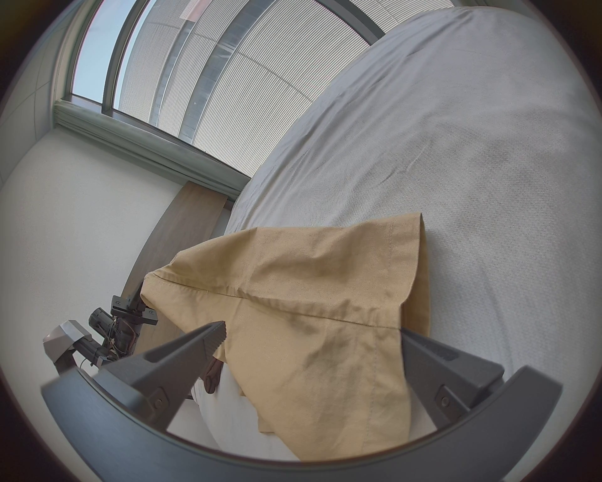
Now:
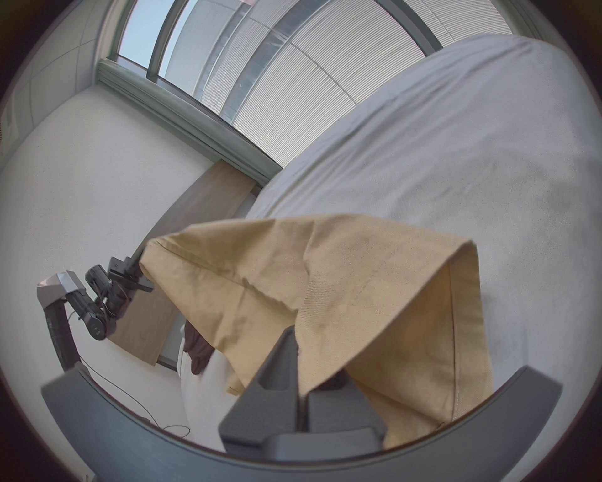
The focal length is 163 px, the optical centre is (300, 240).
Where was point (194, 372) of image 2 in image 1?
[208, 391]
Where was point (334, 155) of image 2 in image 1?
[295, 157]
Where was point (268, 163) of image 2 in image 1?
[235, 176]
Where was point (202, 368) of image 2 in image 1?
[215, 386]
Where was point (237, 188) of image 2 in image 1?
[210, 206]
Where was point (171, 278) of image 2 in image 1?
[169, 302]
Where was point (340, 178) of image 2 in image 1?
[304, 179]
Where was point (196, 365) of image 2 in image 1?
[209, 384]
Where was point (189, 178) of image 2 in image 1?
[160, 205]
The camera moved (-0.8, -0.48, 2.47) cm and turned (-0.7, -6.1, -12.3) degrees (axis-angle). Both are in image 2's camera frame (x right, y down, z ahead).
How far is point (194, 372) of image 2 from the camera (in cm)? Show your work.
In image 1: (208, 391)
Lens distortion: too large to triangulate
Depth: about 29.7 cm
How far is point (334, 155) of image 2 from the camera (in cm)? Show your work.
In image 1: (295, 157)
Lens distortion: too large to triangulate
Depth: about 42.4 cm
